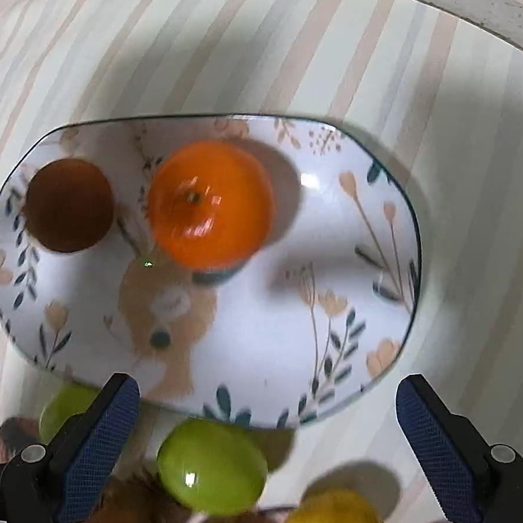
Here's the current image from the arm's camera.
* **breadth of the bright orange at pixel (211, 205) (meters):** 0.057
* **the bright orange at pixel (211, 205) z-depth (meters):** 0.149
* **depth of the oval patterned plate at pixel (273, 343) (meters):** 0.193
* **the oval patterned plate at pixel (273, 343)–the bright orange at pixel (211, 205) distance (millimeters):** 83
